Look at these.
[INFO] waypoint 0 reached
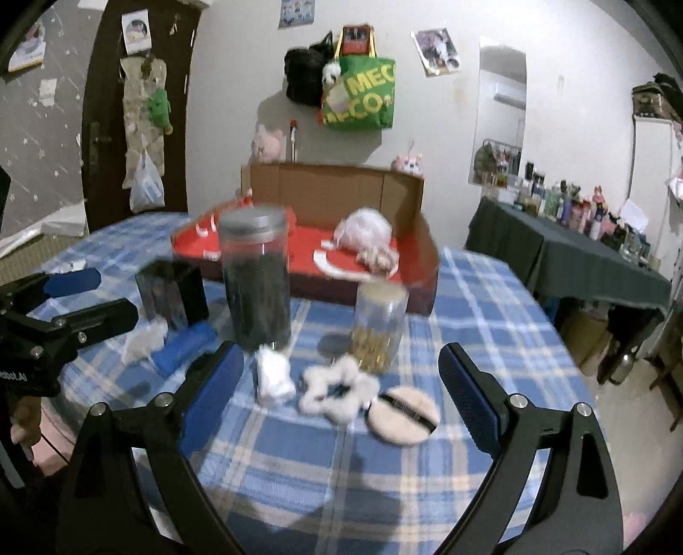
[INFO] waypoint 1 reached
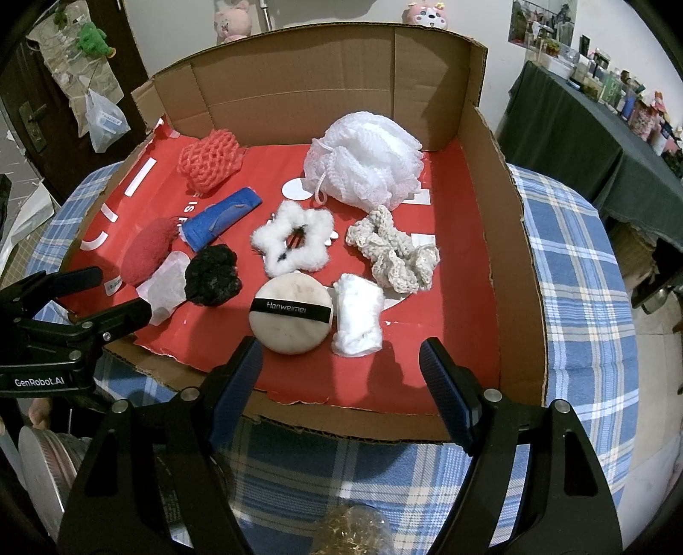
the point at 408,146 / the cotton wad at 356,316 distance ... 5 inches
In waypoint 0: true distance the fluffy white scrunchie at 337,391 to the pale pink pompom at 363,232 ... 11 inches
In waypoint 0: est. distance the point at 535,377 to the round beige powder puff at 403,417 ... 6 inches
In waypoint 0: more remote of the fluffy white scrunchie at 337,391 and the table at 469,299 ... the table
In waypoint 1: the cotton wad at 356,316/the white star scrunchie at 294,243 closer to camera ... the cotton wad
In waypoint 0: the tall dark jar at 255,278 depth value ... 8 inches
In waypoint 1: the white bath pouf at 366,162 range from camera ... 7 inches
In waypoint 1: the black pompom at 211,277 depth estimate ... 6 inches
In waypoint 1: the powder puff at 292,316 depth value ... 6 inches
